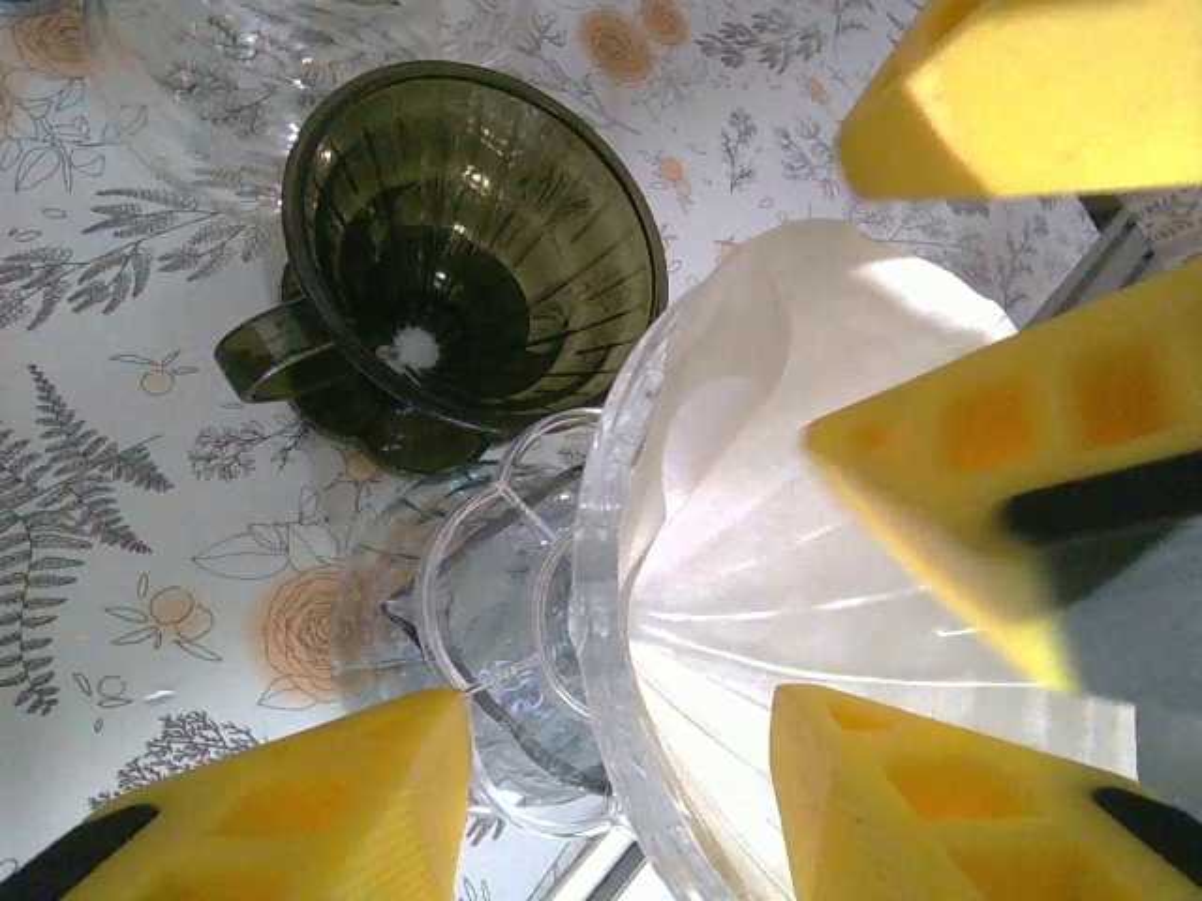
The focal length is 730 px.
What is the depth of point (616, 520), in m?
0.084
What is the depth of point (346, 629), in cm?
22.7
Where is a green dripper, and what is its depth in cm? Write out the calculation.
Position in the image: (470, 244)
Edge pixels: (372, 453), (541, 92)
Size in pixels = √((541 - 372)² + (453 - 92)²) = 399 px
Physical size ≈ 12.3 cm
Depth = focal length × physical size / size in pixels = 730 × 12.3 / 399 = 22.5 cm
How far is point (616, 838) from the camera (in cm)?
25.4
